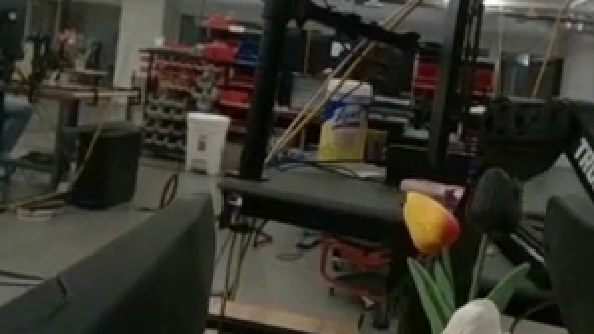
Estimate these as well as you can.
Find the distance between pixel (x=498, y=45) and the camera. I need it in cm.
About 459.3 cm from the camera.
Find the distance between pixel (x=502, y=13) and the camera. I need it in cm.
About 453.6 cm from the camera.
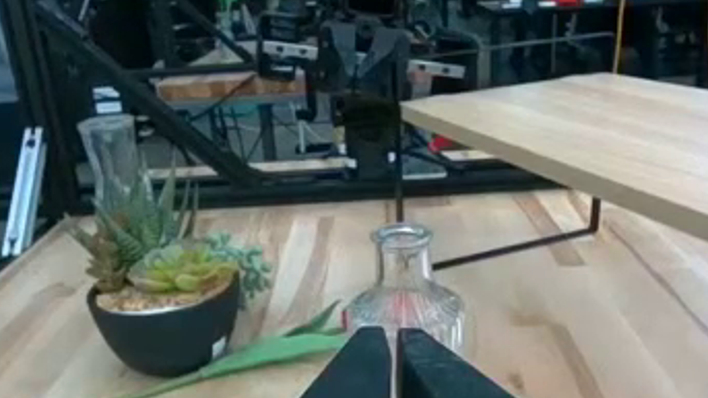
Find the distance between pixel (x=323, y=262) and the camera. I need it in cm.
About 60.5 cm from the camera.
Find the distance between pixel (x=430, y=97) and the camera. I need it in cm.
About 54.1 cm from the camera.
